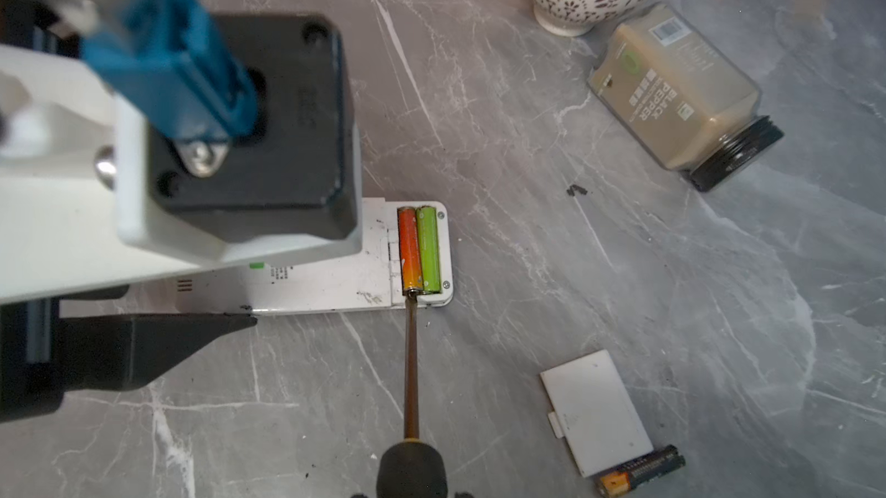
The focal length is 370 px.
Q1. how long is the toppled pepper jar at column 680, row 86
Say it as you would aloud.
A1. one hundred three millimetres

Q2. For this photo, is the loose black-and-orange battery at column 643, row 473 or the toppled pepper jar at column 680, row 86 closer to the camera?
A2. the loose black-and-orange battery

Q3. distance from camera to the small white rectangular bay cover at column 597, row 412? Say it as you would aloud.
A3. one hundred eighty-nine millimetres

